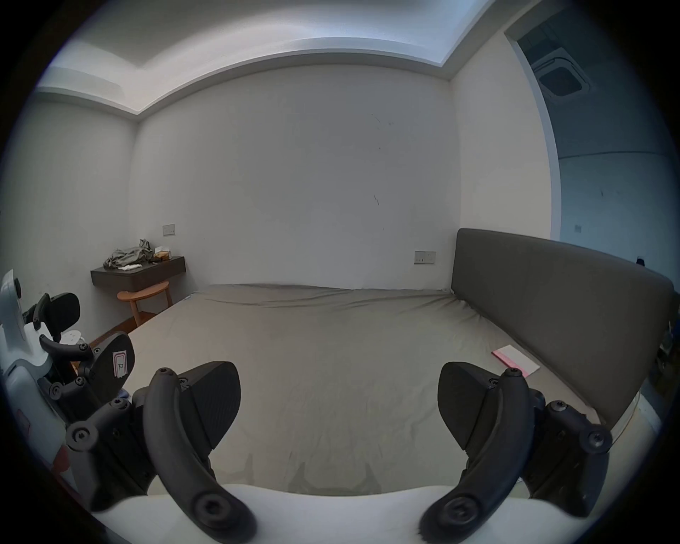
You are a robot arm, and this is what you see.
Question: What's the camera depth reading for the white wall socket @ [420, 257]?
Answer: ~144.0 centimeters

